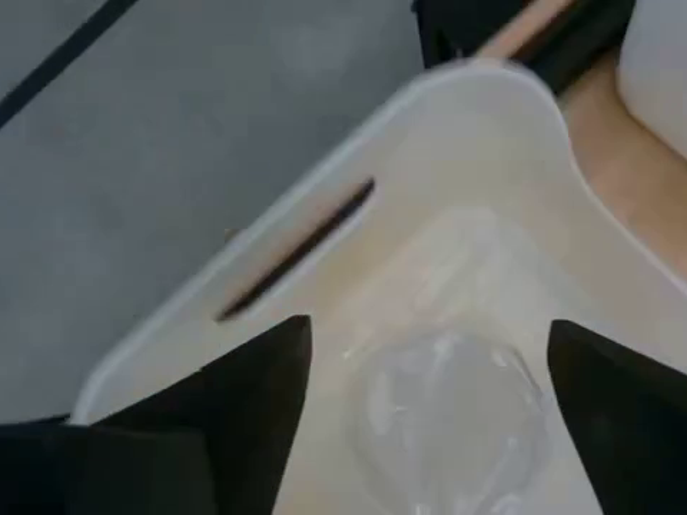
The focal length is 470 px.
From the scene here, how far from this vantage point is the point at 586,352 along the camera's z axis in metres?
0.083

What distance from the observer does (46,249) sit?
0.842 metres

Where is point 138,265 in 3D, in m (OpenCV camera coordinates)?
(-0.331, 0.013, 0.786)

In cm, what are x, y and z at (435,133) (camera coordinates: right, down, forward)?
(2.3, -3.1, 11.4)

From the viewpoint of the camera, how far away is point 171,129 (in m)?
0.821

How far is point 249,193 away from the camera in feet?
2.477

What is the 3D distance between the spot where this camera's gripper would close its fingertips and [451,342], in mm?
58

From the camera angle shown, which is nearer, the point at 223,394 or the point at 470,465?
the point at 223,394

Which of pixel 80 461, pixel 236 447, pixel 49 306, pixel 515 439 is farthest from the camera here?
pixel 49 306

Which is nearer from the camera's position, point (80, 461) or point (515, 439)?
point (80, 461)

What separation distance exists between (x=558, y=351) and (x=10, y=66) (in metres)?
1.210

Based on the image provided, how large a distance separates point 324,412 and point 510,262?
0.086m

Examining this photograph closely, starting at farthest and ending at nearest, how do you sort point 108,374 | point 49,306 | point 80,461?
point 49,306
point 108,374
point 80,461

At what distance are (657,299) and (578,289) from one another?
0.028 meters

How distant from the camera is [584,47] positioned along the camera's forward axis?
0.156 meters

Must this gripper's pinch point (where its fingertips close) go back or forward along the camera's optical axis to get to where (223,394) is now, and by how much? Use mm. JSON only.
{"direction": "back", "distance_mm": 38}

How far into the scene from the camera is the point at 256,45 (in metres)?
0.808

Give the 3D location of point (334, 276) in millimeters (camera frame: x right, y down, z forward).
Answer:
(-3, 6, 151)

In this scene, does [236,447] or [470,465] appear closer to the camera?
[236,447]

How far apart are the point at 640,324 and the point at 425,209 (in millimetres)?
79

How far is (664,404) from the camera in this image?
0.062 meters

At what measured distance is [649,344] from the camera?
143mm

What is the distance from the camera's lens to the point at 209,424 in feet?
0.206

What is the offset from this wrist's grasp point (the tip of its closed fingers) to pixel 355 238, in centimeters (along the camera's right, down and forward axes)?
(-1.7, -2.6, 2.9)

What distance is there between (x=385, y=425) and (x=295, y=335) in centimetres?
8.2

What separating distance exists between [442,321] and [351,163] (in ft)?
0.271

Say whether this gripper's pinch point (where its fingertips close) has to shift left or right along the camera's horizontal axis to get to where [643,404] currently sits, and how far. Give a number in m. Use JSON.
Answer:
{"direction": "right", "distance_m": 0.026}
